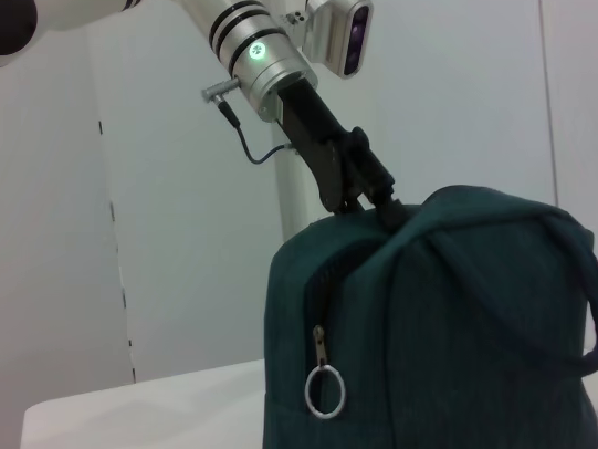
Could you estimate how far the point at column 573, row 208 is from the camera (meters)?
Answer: Roughly 0.742m
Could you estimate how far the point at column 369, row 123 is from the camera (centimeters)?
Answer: Roughly 108.9cm
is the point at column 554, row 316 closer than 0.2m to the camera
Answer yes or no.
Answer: No
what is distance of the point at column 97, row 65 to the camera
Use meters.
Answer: Roughly 1.400m
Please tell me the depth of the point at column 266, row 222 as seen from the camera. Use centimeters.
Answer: Roughly 145.9cm
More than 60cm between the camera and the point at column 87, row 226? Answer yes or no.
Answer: Yes
